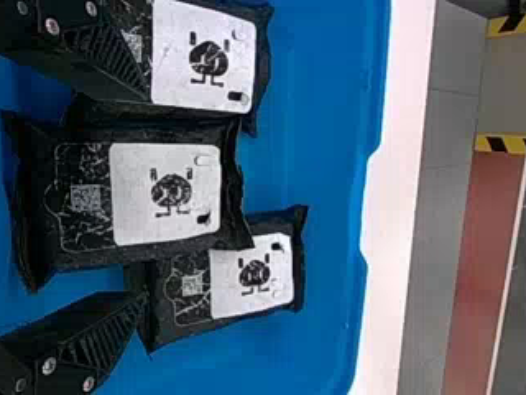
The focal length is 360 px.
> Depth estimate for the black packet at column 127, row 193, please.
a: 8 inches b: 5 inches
a
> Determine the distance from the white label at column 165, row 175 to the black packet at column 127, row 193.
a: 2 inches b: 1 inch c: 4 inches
b
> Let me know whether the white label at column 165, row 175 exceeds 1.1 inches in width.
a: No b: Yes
b
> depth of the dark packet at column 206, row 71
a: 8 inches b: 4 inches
a
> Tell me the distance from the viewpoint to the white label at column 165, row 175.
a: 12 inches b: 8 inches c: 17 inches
b
